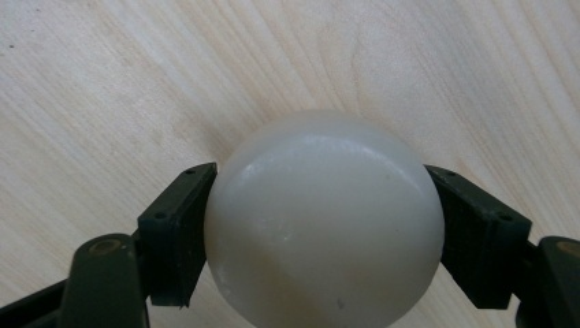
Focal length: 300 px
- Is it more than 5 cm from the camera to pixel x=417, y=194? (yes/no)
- Yes.
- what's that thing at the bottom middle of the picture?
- a smooth, round off-white object
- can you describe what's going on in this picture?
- a dark two-fingered gripper has its fingers on either side of a smooth, round, off-white object. below it is a pale surface with a wood grain pattern, and nothing else is lying on it.
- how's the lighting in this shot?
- it's a bit dim and soft, with a faint sheen near the top of the round object.
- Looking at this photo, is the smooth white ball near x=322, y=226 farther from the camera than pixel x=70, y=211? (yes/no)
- No.
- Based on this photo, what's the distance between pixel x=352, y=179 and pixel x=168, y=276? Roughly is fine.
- 5 cm.
